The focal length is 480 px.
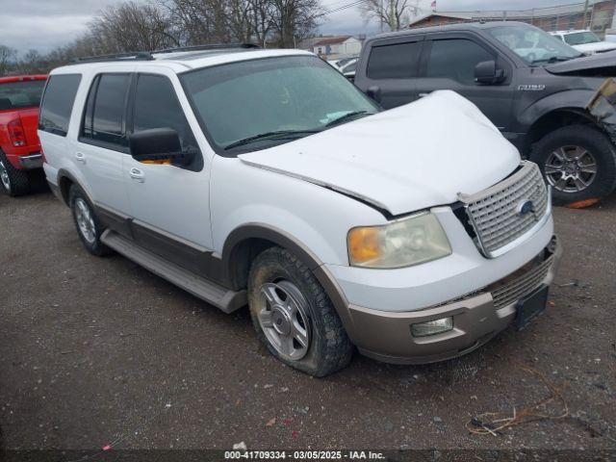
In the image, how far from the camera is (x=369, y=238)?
7.39 feet

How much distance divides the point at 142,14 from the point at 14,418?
45.6 metres

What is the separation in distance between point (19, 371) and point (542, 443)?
3227mm

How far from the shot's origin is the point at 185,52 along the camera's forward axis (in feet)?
13.7

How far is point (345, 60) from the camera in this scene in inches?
1048

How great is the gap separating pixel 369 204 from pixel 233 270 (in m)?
1.17

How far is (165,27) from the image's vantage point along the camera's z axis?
36.8 meters

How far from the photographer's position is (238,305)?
3.16 meters

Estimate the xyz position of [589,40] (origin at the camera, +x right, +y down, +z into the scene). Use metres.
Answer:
(9.21, -6.22, 15.80)

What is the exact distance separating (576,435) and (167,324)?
2.73 m

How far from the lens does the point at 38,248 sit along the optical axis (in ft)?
18.6

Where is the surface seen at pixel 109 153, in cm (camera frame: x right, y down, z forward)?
(-164, -64, 398)

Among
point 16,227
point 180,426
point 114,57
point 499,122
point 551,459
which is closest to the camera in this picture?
point 551,459

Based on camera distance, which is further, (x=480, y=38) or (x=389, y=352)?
(x=480, y=38)

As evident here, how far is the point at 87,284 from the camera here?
4.56 m

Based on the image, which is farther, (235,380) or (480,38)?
(480,38)

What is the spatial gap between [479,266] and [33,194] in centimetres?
829

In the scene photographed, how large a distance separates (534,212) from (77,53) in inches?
2216

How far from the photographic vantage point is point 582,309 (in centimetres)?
331

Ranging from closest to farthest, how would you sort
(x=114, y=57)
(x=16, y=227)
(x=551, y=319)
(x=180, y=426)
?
(x=180, y=426) < (x=551, y=319) < (x=114, y=57) < (x=16, y=227)

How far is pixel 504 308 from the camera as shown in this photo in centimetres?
245

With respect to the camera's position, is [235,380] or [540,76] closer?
[235,380]

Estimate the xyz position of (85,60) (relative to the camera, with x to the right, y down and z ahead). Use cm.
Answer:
(-226, -174, 491)
